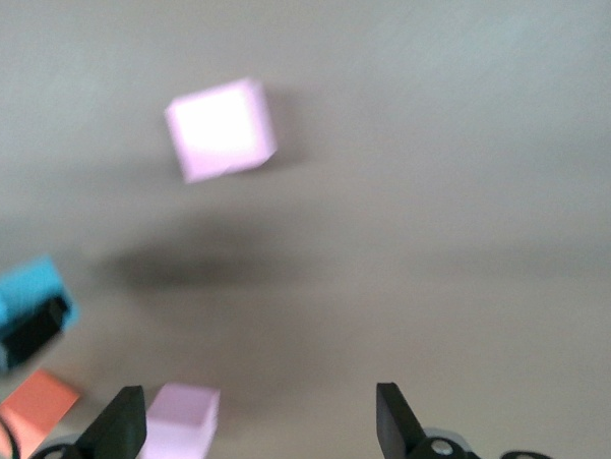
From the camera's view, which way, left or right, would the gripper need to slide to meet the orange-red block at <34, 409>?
Left.
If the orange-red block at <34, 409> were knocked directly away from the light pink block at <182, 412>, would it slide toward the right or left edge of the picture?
Left.
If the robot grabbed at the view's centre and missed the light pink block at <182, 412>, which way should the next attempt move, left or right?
Left.
